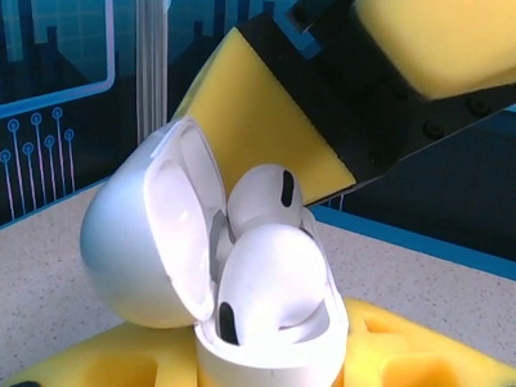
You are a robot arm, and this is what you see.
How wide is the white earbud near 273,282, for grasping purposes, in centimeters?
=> 1.4 cm
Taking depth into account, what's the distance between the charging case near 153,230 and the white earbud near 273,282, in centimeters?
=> 1.8 cm
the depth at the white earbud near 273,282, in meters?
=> 0.066 m
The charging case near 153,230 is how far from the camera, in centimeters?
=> 5.8 cm
